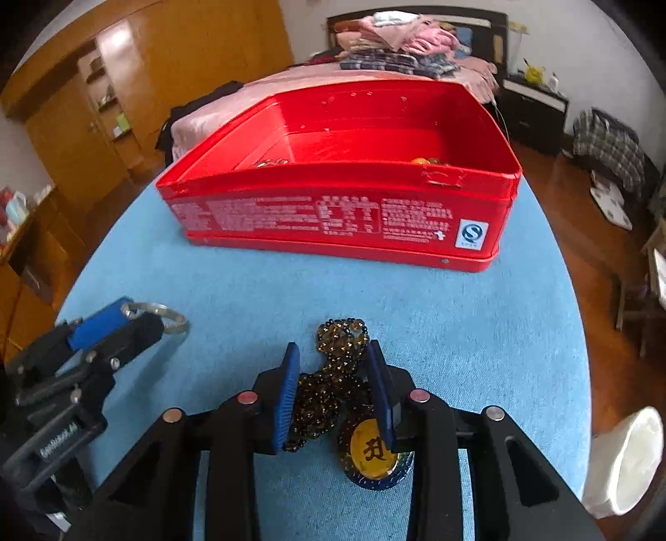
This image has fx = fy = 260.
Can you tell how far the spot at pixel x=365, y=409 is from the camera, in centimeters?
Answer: 10.3 cm
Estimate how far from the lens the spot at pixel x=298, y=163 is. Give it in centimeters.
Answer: 11.4 cm
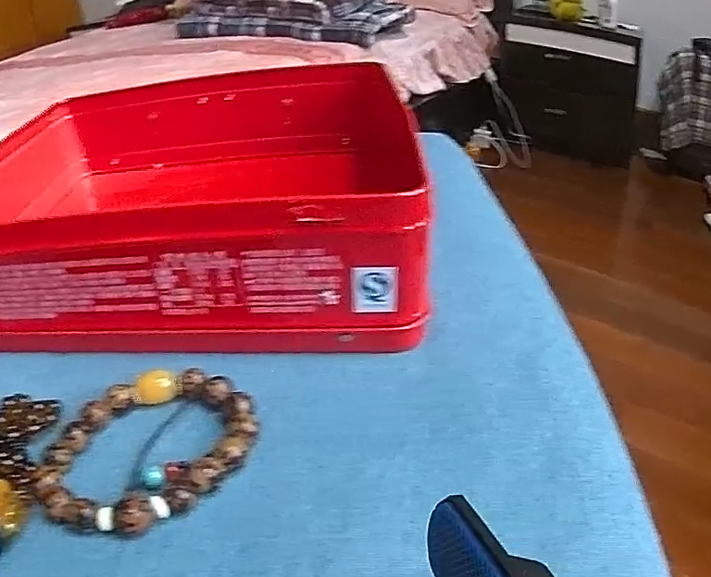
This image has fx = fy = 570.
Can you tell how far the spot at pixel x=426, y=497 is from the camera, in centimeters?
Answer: 17.1 cm
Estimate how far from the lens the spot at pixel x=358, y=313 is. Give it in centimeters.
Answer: 21.9 cm
